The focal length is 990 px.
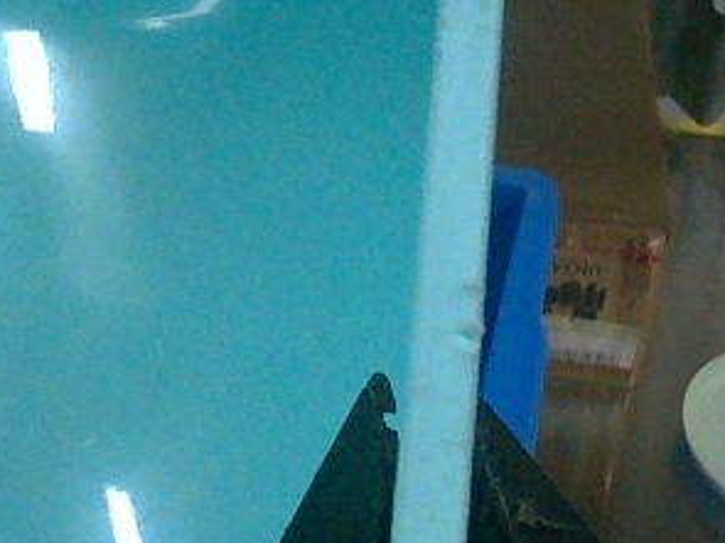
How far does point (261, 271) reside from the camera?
0.161 meters

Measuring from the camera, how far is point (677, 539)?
780mm

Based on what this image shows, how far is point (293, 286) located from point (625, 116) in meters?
0.793

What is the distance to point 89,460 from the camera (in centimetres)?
16.1

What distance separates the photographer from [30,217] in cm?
17.1

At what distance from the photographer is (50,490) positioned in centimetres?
16.2

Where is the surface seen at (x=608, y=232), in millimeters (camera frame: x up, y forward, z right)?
(32, 784, 194)

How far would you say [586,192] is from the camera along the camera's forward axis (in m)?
0.809

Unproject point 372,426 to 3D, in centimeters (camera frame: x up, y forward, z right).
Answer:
(-1.4, 9.1, 0.1)

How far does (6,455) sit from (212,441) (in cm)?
3.6

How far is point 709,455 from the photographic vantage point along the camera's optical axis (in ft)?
2.707

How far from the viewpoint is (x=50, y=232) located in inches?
6.67

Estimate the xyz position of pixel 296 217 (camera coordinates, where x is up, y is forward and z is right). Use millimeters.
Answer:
(9, 161, -11)

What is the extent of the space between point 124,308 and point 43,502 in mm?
34

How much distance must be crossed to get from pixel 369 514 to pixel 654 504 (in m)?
0.776

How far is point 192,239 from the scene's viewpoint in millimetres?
164

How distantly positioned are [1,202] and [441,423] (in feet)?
0.403
